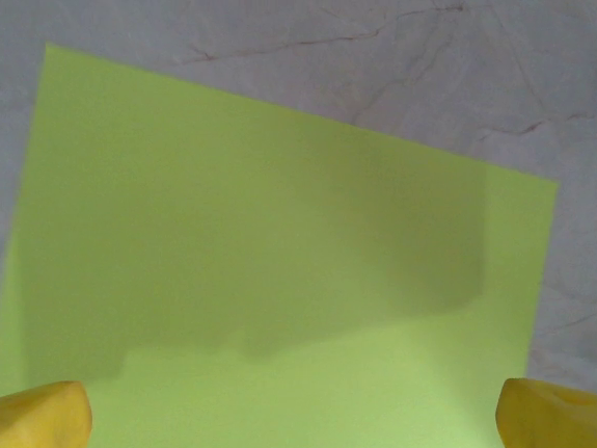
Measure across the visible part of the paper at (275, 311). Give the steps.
Physical span ≈ 18.9 cm
Endpoints: (6, 260), (526, 360)
Span in pixels = √((526 − 6)² + (360 − 260)²) = 530 px
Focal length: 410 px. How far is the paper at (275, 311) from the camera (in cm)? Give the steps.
Depth = focal length × physical span ÷ span in pixels = 410 × 18.9 ÷ 530 = 14.6 cm
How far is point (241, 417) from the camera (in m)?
0.136
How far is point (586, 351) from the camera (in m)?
0.171
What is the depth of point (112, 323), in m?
0.126
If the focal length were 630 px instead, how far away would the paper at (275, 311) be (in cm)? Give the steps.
Depth = focal length × physical span ÷ span in pixels = 630 × 18.9 ÷ 530 = 22.5 cm
